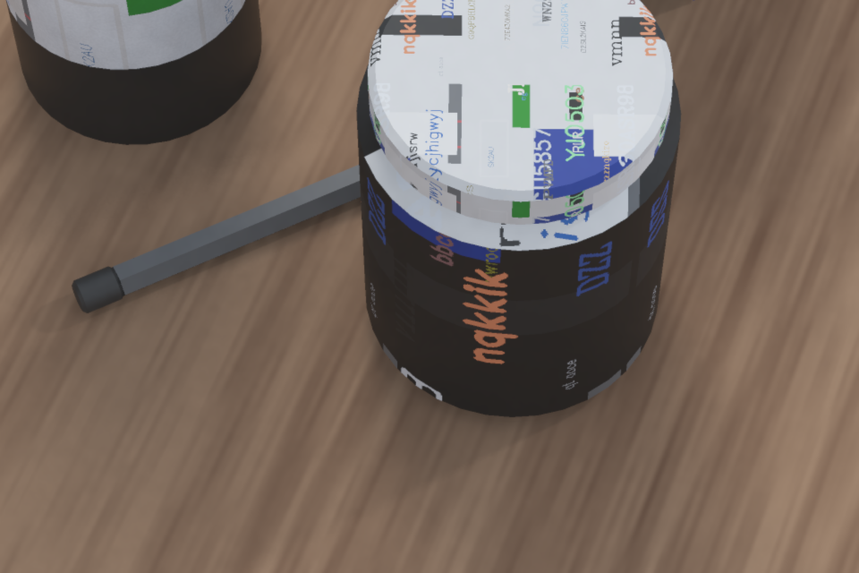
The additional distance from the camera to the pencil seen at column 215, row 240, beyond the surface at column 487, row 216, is 11 cm.
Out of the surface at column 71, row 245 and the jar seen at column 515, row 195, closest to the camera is the jar seen at column 515, row 195.
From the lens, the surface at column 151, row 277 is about 81 cm away.
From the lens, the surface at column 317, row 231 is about 83 cm away.
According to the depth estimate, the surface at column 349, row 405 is 80 cm from the camera.
